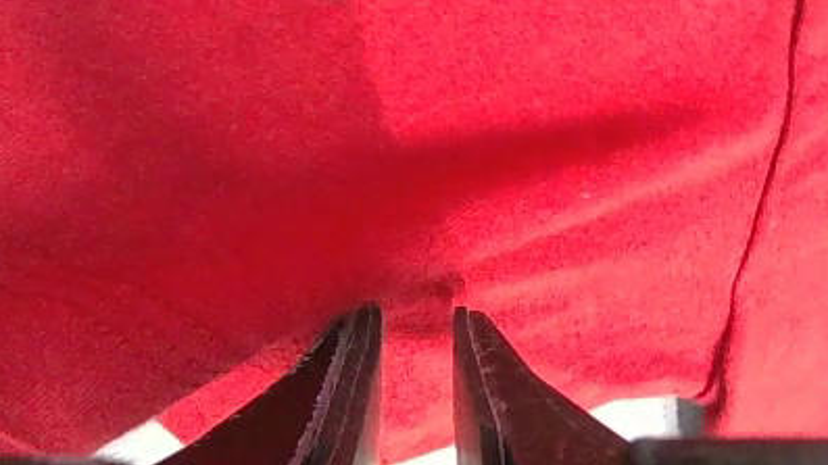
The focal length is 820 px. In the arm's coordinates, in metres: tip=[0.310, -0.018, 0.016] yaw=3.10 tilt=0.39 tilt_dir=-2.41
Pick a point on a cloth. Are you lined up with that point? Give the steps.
Cloth: pixel (190, 36)
Going straight down, the gripper lands at: (408, 307)
Gap right in the picture: about -0.031 m
Gap up in the picture: about 0.056 m
Picture right, in the arm's axes = (cos(yaw), sin(yaw)) = (cos(3.10), sin(3.10)) = (-0.999, 0.042)
Picture up, in the arm's axes = (-sin(yaw), cos(yaw)) = (-0.042, -0.999)
Move = gap right * picture right + gap up * picture up = -0.031 * (-0.999, 0.042) + 0.056 * (-0.042, -0.999) = (0.029, -0.057) m
New position = tip + move = (0.310, -0.018) + (0.029, -0.057) = (0.339, -0.075) m
Distance to move = sqrt(0.029^2 + (-0.057)^2) = 0.064 m
Lined up (within 0.02 m)? 0.064 >= 0.02, so no
